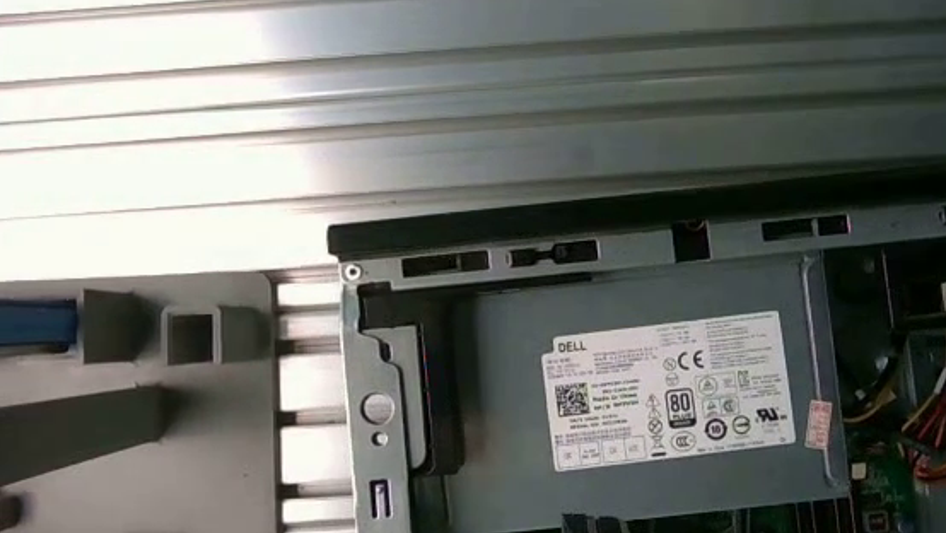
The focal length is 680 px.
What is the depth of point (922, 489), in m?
0.36
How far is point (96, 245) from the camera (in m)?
0.38
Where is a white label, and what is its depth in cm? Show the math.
Pixel: (687, 388)
Edge pixels: (547, 405), (786, 377)
Size in the image = sqrt((786 - 547)^2 + (405 - 377)^2) = 241 px
Actual size ≈ 7.7 cm
Distance = focal length * actual size / size in the image = 680 * 7.7 / 241 = 21.7 cm
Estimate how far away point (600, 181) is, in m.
0.38
